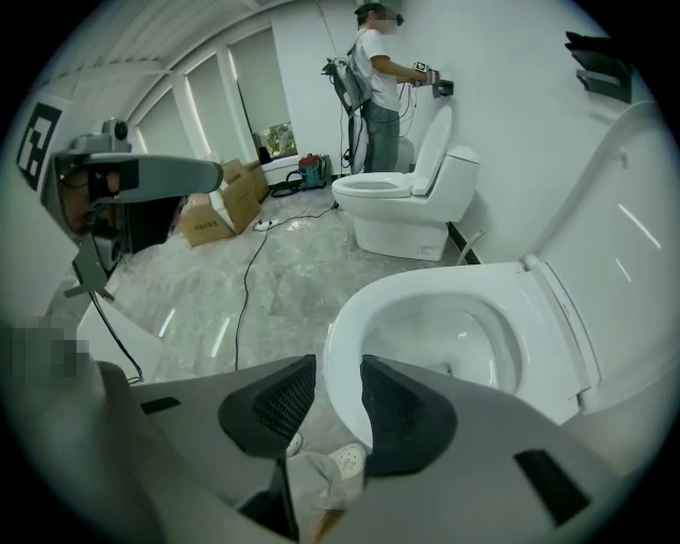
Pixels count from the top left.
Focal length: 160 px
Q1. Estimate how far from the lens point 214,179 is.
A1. That's 9.0cm.

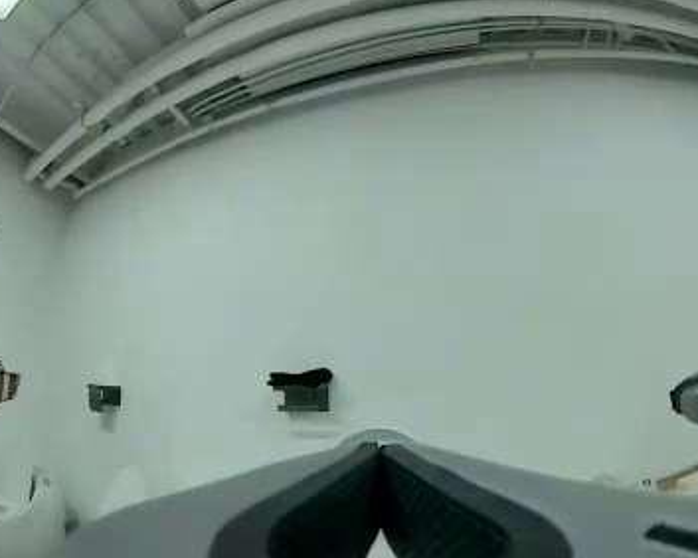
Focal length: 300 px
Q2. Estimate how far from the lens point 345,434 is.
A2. That's 93.9cm.

